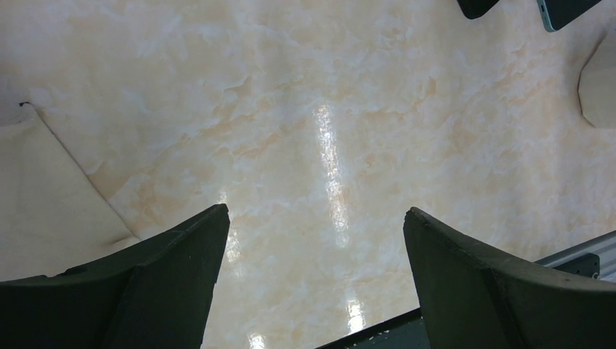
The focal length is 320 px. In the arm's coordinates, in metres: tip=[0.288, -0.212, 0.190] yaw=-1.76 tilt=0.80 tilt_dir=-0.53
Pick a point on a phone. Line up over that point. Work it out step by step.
Phone: at (555, 18)
Spot straight below the gripper: (256, 173)
Error right in the image ≈ 0.377 m
Error up in the image ≈ 0.185 m
Image right, in the arm's axes = (cos(yaw), sin(yaw)) = (cos(-1.76), sin(-1.76)) = (-0.188, -0.982)
Image up, in the arm's axes = (-sin(yaw), cos(yaw)) = (0.982, -0.188)
Move = error right × image right + error up × image up = 0.377 × (-0.188, -0.982) + 0.185 × (0.982, -0.188) = (0.111, -0.405) m
Goal = tip + move = (0.288, -0.212) + (0.111, -0.405) = (0.399, -0.617) m
Length of the move = √(0.111² + (-0.405)²) = 0.420 m
Lined up already (within 0.02 m)? 0.420 ≥ 0.02, so no
